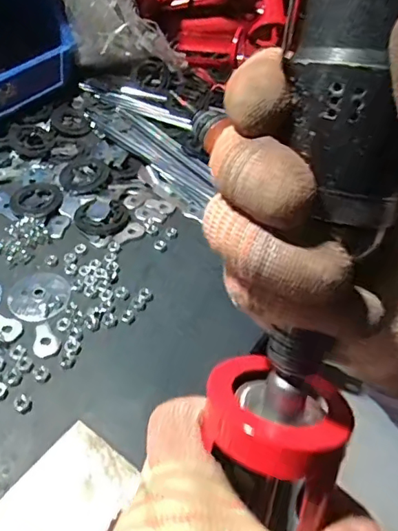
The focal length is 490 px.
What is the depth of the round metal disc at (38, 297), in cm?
37.9
